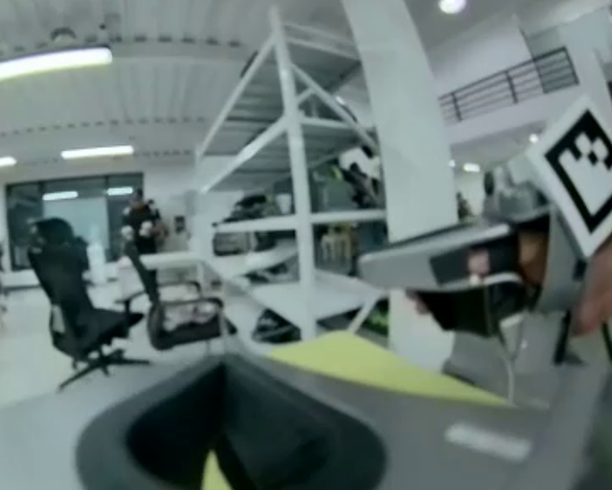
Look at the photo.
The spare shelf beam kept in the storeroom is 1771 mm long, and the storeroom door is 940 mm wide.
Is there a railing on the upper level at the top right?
Yes, a dark railing runs along the upper level there.
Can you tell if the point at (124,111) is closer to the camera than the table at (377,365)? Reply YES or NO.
NO
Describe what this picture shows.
A wide-angle, blurry view of a bright indoor workspace with office chairs, a tall white shelving rack, a pillar, and a device with a black-and-white square marker on the right.
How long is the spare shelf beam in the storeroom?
The spare shelf beam is 1771 mm long.
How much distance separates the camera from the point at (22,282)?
3.07 metres
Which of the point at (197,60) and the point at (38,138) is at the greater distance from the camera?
the point at (38,138)
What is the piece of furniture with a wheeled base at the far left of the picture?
It is a black office chair.
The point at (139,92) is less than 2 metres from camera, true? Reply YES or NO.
NO
